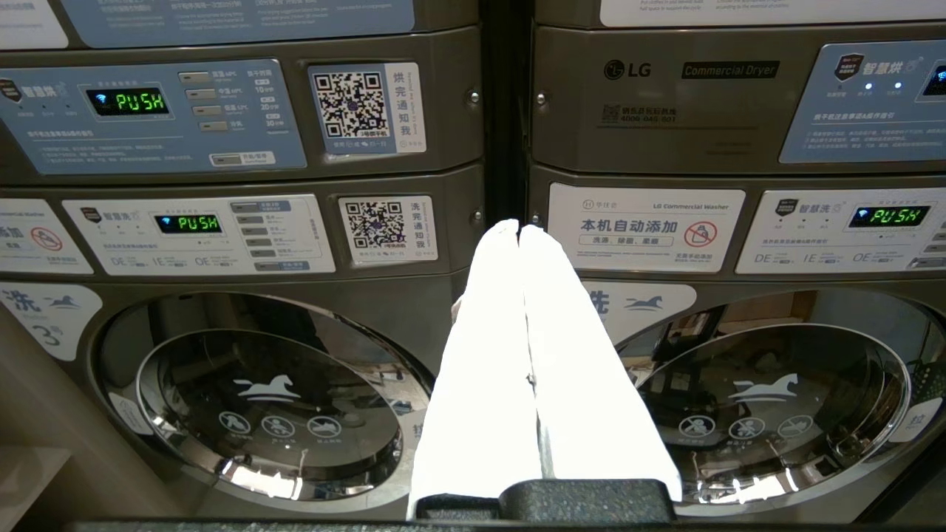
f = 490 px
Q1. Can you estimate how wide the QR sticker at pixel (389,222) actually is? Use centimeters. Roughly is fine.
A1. ~10 centimeters

